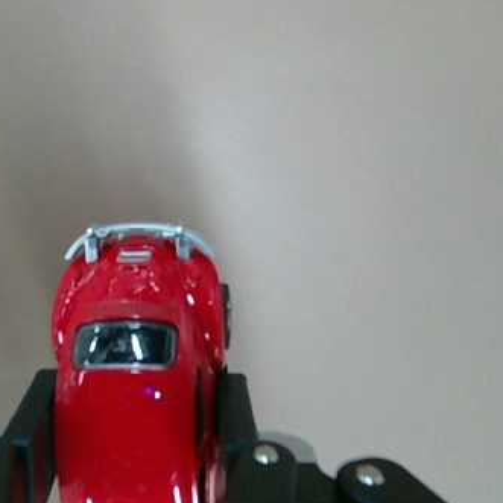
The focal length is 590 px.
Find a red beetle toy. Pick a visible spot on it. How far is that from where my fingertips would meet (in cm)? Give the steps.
Where the fingertips would meet: at (144, 408), depth: about 16.4 cm
Red beetle toy: at (136, 412), depth: about 13.5 cm
Forward = object depth - fingertip depth = 13.5 - 16.4 = -2.9 cm
Right of the fingertips: about 0.0 cm
Down from the fingertips: about -0.9 cm
Distance = sqrt(forward^2 + right^2 + down^2) = sqrt((-2.9)^2 + 0.0^2 + (-0.9)^2) = 3.0 cm
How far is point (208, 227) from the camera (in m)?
0.260
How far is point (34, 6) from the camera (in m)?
0.251
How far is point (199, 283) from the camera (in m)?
0.157
